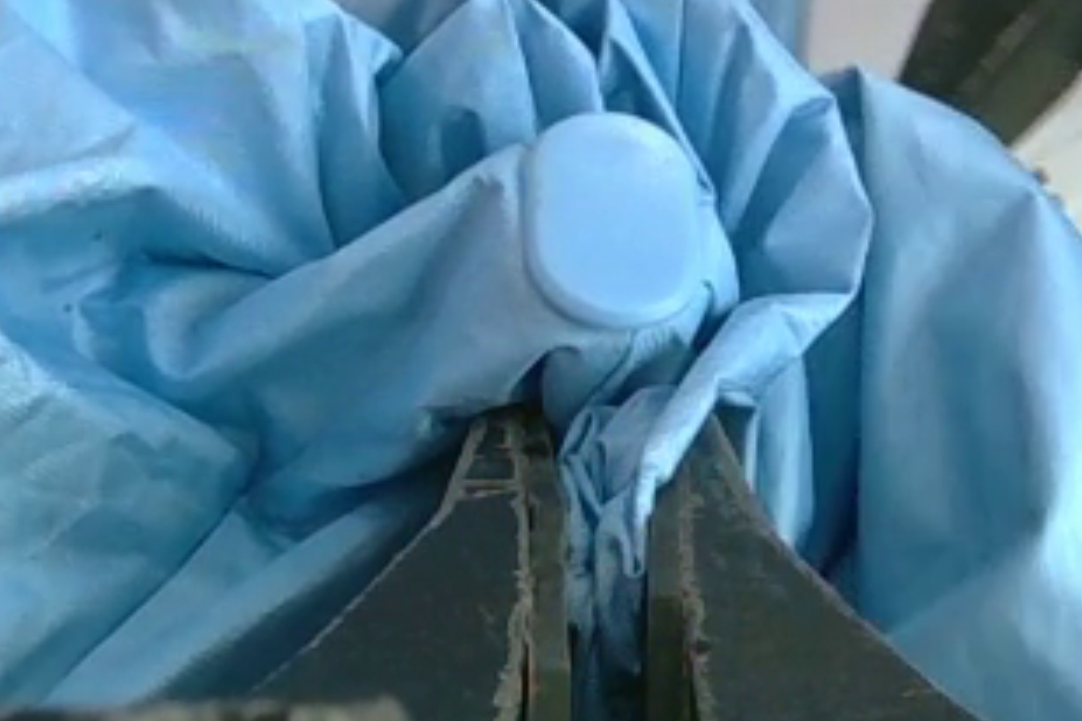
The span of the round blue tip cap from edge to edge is 15 mm.
